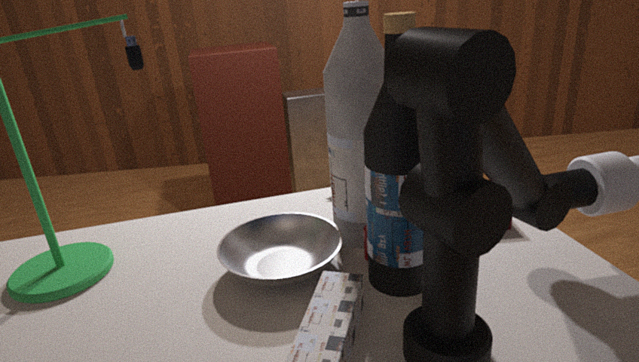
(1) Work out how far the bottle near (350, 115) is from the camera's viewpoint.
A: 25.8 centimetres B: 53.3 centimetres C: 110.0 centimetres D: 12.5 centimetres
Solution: B
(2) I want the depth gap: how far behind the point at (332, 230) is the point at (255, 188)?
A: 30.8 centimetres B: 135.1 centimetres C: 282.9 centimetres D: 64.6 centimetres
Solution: B
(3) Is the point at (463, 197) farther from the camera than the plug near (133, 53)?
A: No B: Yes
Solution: A
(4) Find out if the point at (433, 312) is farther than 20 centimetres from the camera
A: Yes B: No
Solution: A
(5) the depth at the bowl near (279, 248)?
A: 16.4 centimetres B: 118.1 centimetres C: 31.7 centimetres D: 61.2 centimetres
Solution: D
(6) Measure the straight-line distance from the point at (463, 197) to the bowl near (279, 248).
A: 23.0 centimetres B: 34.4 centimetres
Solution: B
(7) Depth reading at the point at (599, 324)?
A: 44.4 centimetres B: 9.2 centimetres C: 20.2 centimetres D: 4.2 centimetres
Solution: A
